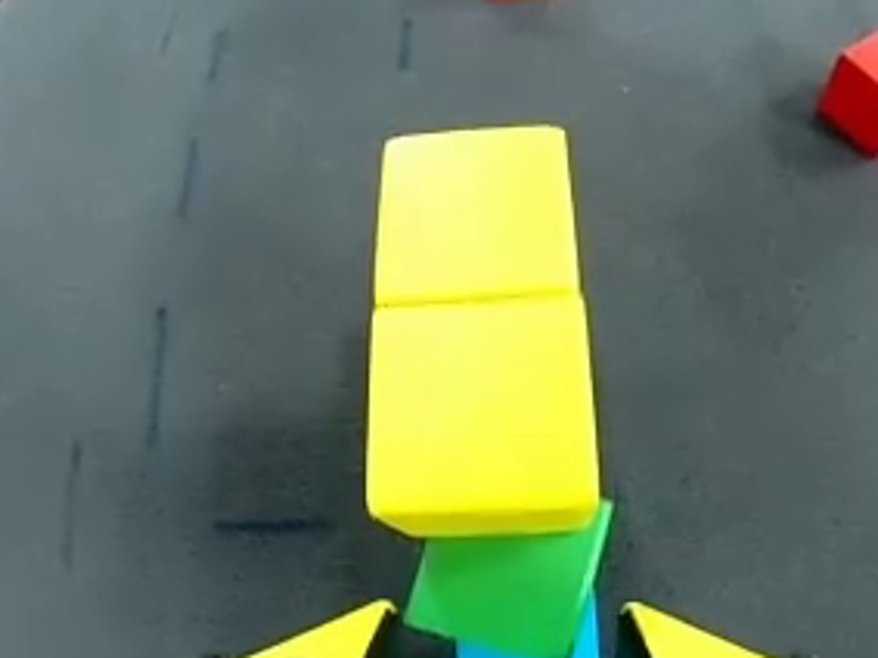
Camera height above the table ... 17.3 cm
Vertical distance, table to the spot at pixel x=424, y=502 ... 9.0 cm
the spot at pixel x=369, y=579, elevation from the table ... 0.0 cm
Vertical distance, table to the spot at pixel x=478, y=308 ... 8.9 cm
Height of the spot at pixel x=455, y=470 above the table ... 9.0 cm
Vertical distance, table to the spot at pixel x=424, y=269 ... 8.9 cm
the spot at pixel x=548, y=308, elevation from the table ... 8.9 cm
